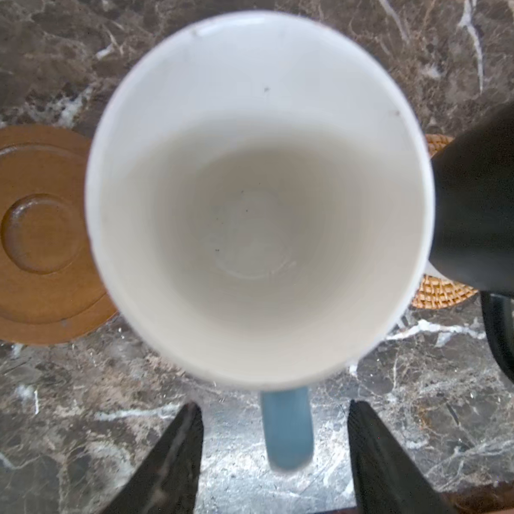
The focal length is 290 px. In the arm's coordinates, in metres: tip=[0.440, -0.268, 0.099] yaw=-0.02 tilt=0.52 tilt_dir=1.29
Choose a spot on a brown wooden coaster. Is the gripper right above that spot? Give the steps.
Brown wooden coaster: at (5, 241)
Spot straight below the gripper: (271, 424)
Offset right in the image ≈ -0.131 m
Offset up in the image ≈ 0.062 m
Image right, in the arm's axes = (cos(yaw), sin(yaw)) = (cos(-0.02), sin(-0.02)) = (1.000, -0.020)
Image up, in the arm's axes = (-sin(yaw), cos(yaw)) = (0.020, 1.000)
Move = offset right × image right + offset up × image up = -0.131 × (1.000, -0.020) + 0.062 × (0.020, 1.000) = (-0.130, 0.065) m
Target = tip + move = (0.440, -0.268) + (-0.130, 0.065) = (0.310, -0.203) m
Distance to move = √((-0.130)² + 0.065²) = 0.145 m
Lined up (within 0.02 m)? 0.145 ≥ 0.02, so no
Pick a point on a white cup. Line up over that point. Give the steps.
White cup: at (267, 106)
Spot straight below the gripper: (271, 424)
Offset right in the image ≈ -0.002 m
Offset up in the image ≈ 0.093 m
Image right, in the arm's axes = (cos(yaw), sin(yaw)) = (cos(-0.02), sin(-0.02)) = (1.000, -0.020)
Image up, in the arm's axes = (-sin(yaw), cos(yaw)) = (0.020, 1.000)
Move = offset right × image right + offset up × image up = -0.002 × (1.000, -0.020) + 0.093 × (0.020, 1.000) = (0.000, 0.093) m
Target = tip + move = (0.440, -0.268) + (0.000, 0.093) = (0.440, -0.175) m
Distance to move = √(0.000² + 0.093²) = 0.093 m
Lined up to begin with (within 0.02 m)? 0.093 ≥ 0.02, so no
